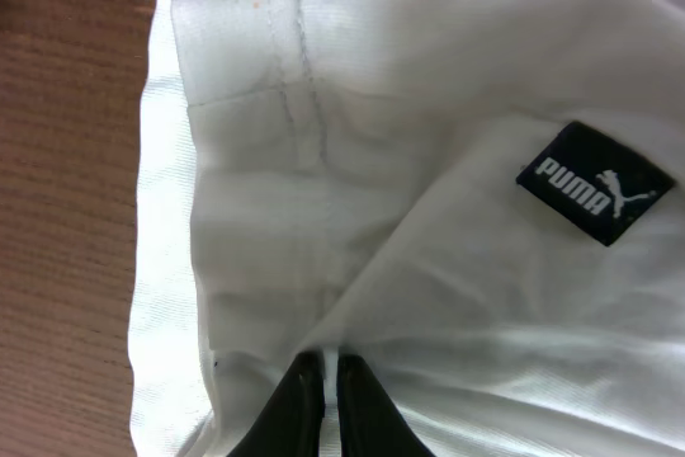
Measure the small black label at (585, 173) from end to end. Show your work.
Actual span ≈ 2.3 cm
Edges: (548, 147), (641, 214)
Span in the image = √((641 - 548)² + (214 - 147)²) = 115 px
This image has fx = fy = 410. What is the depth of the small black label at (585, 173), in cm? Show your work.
Distance = focal length × actual span / span in the image = 410 × 2.3 / 115 = 8.2 cm
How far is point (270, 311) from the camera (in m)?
0.10
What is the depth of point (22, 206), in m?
0.10
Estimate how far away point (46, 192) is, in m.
0.10
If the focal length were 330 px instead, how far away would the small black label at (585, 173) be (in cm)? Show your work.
Distance = focal length × actual span / span in the image = 330 × 2.3 / 115 = 6.6 cm
